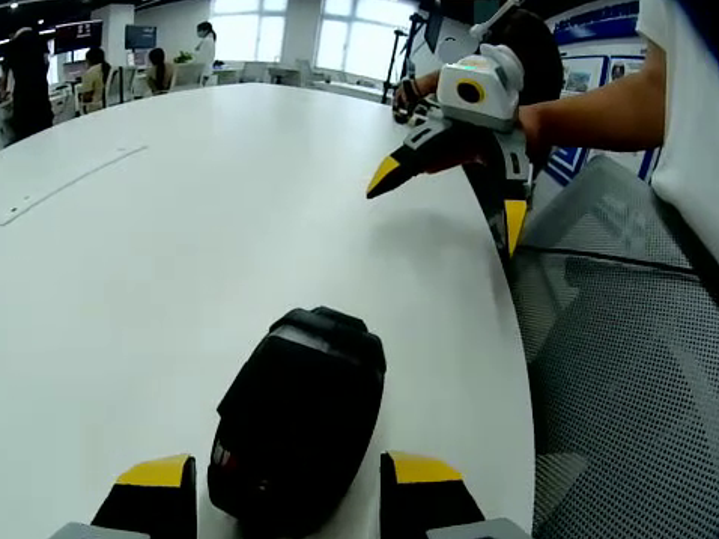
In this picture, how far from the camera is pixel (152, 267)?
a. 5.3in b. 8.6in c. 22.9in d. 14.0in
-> b
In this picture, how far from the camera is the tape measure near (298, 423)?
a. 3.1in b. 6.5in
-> a
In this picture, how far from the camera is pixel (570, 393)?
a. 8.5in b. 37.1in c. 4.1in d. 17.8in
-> a
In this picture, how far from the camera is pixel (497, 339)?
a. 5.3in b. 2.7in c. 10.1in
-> c
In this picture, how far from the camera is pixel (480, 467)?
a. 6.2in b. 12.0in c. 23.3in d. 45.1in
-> a
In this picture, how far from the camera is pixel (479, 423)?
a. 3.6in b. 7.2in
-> b
